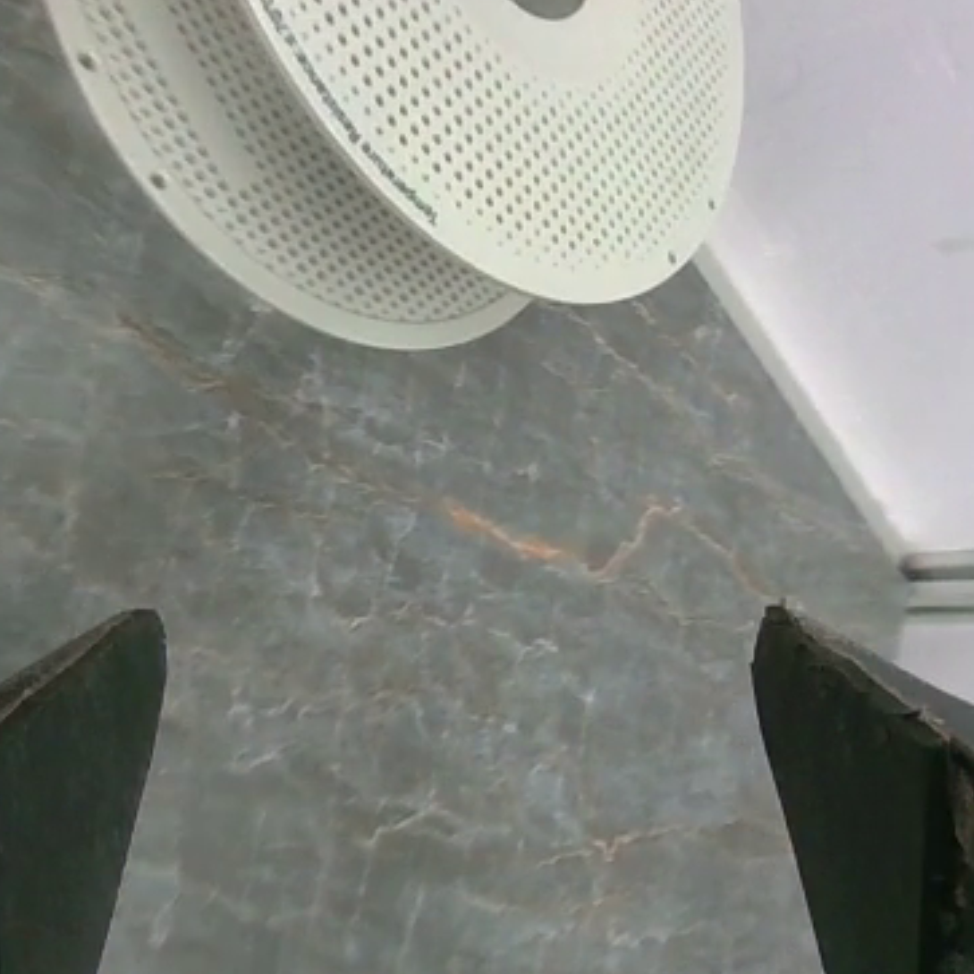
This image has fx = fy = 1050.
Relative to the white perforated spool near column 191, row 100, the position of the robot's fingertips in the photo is lower.
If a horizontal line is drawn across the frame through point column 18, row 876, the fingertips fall above it.
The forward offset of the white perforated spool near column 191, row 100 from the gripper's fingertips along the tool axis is 0.167 m.
